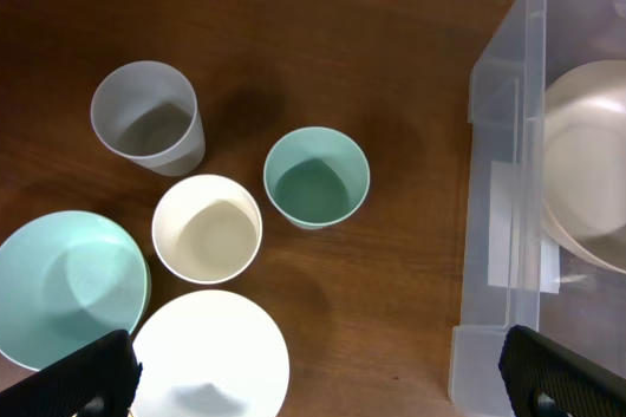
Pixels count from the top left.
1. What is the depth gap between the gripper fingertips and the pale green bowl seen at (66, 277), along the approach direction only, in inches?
7.9in forward.
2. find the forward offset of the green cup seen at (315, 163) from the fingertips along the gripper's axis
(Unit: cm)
That'd be 26.4cm.
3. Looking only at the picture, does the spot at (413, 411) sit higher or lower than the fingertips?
In the picture, the spot at (413, 411) appears lower than the fingertips.
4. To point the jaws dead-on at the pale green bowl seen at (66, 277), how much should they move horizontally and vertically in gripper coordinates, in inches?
Move the gripper 8.8in left and 4.8in down.
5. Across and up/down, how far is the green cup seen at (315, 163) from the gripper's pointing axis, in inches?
It's 0.3in left and 1.6in down.
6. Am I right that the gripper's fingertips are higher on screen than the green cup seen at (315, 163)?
No.
